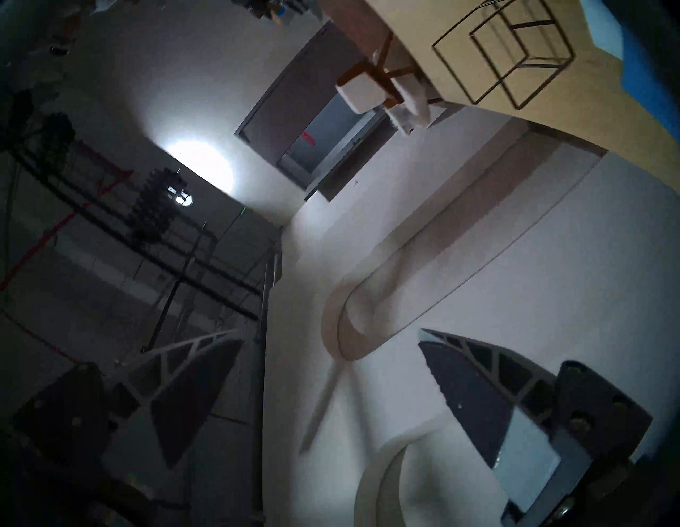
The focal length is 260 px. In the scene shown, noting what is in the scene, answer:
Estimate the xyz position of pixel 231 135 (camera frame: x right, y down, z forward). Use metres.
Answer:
(-1.576, -1.928, 3.755)

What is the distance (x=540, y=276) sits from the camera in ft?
3.419

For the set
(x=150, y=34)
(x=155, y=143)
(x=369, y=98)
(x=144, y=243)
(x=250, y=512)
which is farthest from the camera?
(x=155, y=143)

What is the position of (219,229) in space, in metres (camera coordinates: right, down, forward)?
(-2.506, -0.708, 5.506)

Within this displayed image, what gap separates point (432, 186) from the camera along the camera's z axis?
1.920m

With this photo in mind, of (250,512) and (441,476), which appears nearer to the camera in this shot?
(441,476)

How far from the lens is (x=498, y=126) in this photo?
5.523 feet

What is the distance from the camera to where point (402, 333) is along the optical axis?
4.767 ft

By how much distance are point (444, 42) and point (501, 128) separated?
1536mm

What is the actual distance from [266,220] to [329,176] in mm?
1590

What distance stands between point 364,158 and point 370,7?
1.843 meters

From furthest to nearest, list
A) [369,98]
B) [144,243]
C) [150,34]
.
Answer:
[150,34] > [369,98] > [144,243]

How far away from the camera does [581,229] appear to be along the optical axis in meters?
0.978

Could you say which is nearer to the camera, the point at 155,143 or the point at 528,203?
the point at 528,203

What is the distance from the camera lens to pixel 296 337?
89.19 inches

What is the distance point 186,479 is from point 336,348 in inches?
84.89

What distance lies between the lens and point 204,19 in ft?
9.126

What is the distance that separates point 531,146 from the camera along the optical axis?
1.604 meters

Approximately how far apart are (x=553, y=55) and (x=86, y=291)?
5.170m

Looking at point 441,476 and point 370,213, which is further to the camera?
point 370,213

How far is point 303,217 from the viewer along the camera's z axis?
4.279 metres

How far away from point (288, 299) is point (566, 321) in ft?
7.653

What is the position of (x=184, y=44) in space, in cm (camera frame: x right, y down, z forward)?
(-207.7, -301.5, 292.2)
